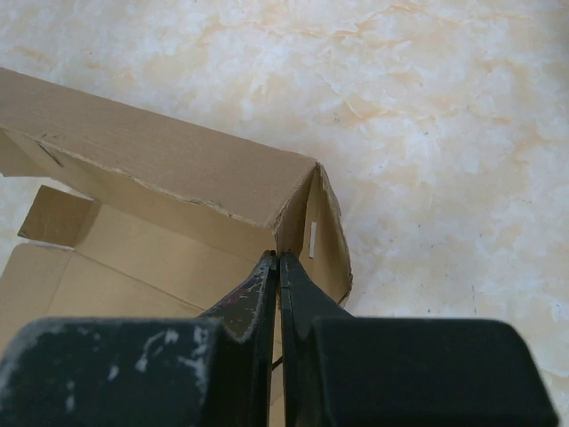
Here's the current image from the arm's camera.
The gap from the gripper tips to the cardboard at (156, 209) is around 0.216 metres.
